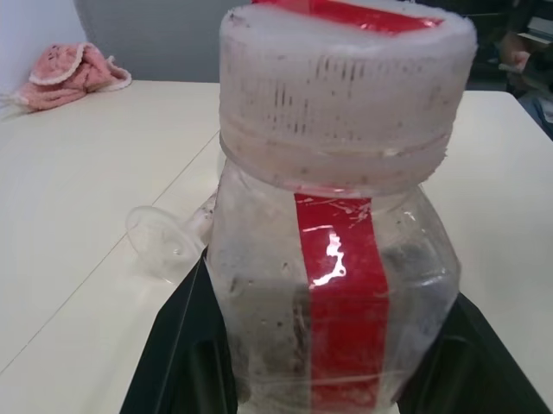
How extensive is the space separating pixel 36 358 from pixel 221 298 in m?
0.205

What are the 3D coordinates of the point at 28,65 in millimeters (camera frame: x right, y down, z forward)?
(-445, -257, 602)

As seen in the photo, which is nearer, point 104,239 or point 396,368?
point 396,368

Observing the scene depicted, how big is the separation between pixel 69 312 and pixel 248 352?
216mm

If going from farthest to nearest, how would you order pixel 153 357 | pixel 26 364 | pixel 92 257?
pixel 92 257 > pixel 26 364 > pixel 153 357

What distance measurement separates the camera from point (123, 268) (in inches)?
10.02

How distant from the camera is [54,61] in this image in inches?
23.21

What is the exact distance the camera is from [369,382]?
0.062m

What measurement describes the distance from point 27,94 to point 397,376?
686 millimetres

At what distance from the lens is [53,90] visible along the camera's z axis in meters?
0.572

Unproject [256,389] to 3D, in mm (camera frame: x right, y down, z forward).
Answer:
(-4, 35, 66)

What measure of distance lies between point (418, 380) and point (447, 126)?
0.048 metres

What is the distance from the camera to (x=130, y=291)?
0.238 meters

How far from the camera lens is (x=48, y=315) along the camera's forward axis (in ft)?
0.736

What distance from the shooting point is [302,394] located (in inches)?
2.52

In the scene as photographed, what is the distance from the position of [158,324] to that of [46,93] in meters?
0.649

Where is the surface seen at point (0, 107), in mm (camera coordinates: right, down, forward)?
(-462, -171, 563)

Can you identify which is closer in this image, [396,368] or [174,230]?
[396,368]

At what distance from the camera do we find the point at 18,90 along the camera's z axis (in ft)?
1.925

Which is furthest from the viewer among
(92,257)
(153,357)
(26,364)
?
(92,257)

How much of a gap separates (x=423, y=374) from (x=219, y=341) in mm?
38

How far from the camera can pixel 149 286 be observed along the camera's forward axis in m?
0.240
